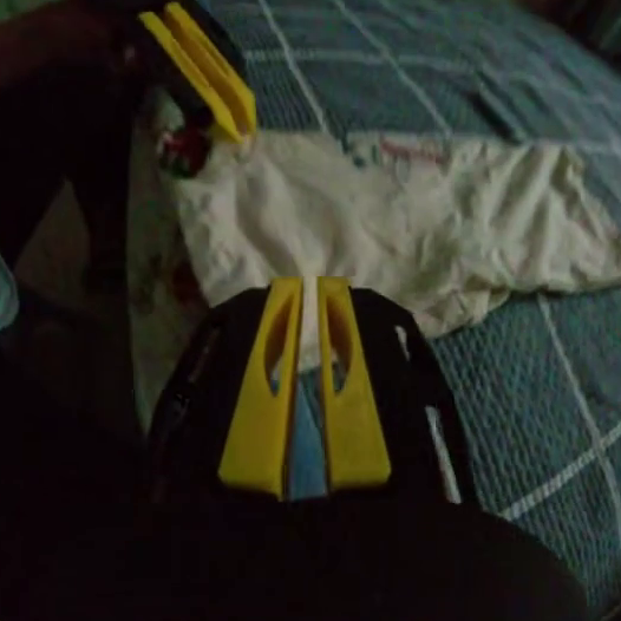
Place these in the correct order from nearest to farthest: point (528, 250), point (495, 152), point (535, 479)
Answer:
point (535, 479), point (528, 250), point (495, 152)

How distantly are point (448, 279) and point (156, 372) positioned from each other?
0.248 m

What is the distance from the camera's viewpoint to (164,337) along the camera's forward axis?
258 millimetres

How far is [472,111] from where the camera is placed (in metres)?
0.411

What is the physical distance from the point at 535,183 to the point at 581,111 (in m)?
0.471

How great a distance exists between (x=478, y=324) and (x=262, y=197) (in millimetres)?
218

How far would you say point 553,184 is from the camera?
35.9 centimetres

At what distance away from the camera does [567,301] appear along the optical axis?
0.306 metres

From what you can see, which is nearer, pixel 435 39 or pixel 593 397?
pixel 593 397

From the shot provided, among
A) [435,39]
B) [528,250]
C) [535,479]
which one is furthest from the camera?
[435,39]

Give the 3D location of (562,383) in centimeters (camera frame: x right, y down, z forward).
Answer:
(24.9, 7.7, 26.9)

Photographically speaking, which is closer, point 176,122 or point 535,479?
point 535,479

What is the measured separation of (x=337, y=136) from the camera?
0.329m

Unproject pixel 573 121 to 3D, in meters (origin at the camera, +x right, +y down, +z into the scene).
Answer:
(0.543, -0.382, 0.479)

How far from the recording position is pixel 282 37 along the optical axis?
1.381 feet

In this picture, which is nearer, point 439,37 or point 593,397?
point 593,397

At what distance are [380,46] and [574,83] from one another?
0.645 meters

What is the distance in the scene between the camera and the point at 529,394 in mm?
259

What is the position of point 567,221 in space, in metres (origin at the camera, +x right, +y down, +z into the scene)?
(0.325, -0.107, 0.332)

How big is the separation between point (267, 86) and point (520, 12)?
4.968 ft

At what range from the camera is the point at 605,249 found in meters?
0.323

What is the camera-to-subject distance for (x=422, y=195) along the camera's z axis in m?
0.305

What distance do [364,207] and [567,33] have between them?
75.34 inches
